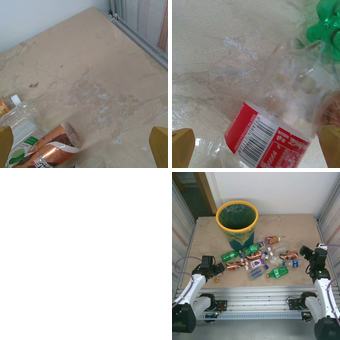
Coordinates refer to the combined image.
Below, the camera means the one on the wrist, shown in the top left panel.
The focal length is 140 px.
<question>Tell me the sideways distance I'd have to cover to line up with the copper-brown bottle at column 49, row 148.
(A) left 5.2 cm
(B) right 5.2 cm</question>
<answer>A</answer>
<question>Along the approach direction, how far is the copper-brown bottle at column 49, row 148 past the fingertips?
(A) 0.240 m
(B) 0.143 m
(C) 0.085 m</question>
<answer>C</answer>
